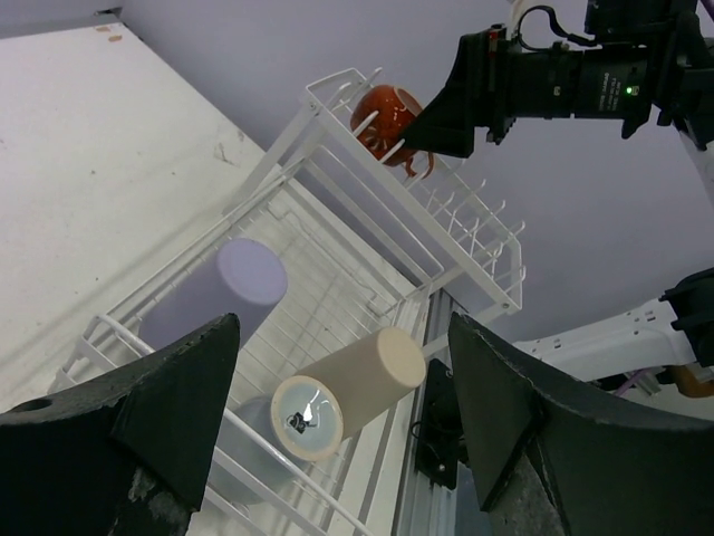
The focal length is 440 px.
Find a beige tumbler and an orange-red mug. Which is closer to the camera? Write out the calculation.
Beige tumbler: pixel (373, 373), depth ~ 37.8 cm
Orange-red mug: pixel (397, 108), depth ~ 44.7 cm
Depths: 37.8 < 44.7
Closer to the camera: beige tumbler
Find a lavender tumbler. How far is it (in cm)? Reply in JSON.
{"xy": [241, 281], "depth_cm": 31.7}
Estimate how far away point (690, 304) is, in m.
0.464
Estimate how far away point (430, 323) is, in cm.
79.3
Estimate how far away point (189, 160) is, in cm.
60.7
